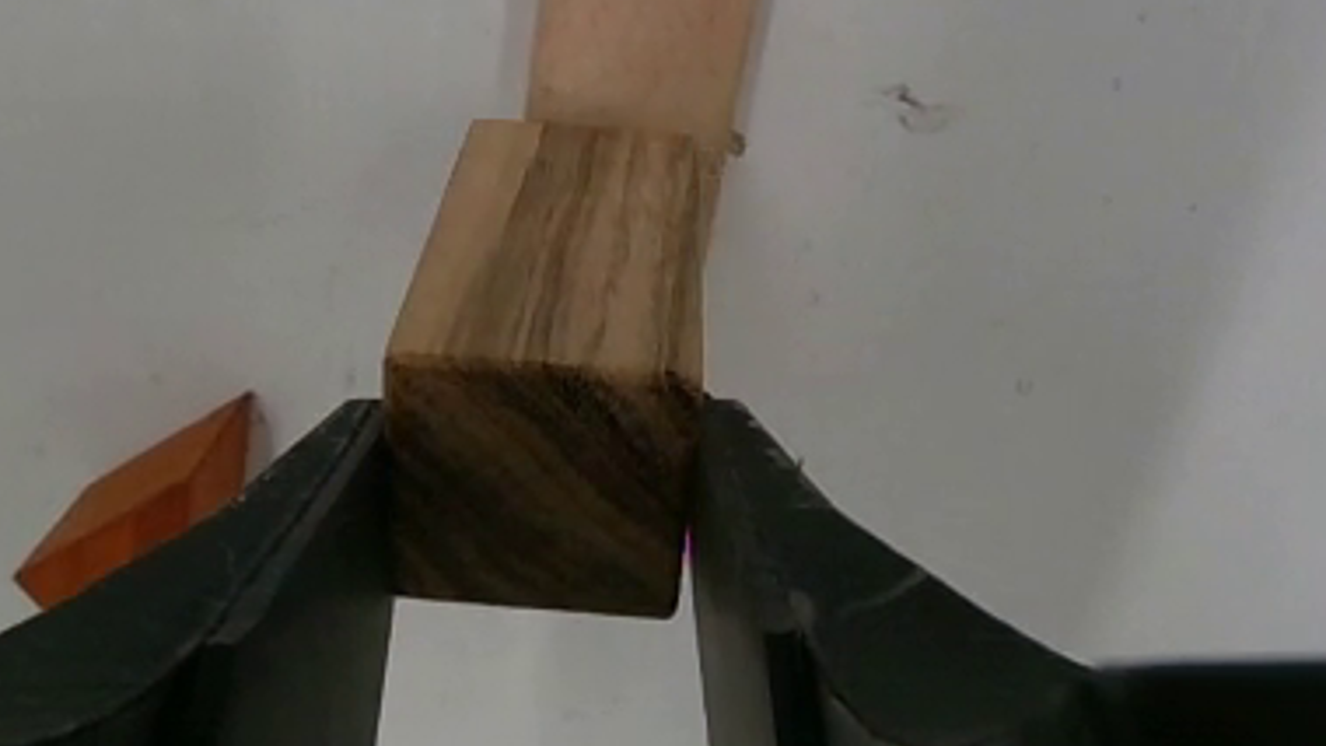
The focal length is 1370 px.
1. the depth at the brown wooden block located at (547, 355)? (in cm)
13.1 centimetres.
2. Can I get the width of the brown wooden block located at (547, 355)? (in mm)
30 millimetres.
